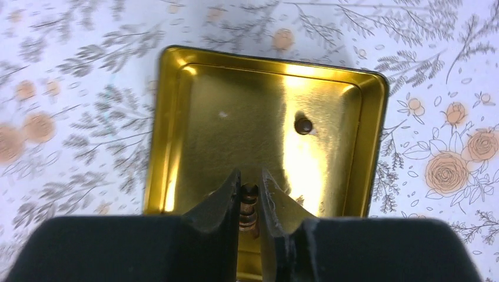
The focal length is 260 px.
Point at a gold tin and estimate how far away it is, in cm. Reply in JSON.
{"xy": [233, 99], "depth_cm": 23.4}
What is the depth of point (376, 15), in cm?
22.9
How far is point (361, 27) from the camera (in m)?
0.230
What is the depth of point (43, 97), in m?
0.243
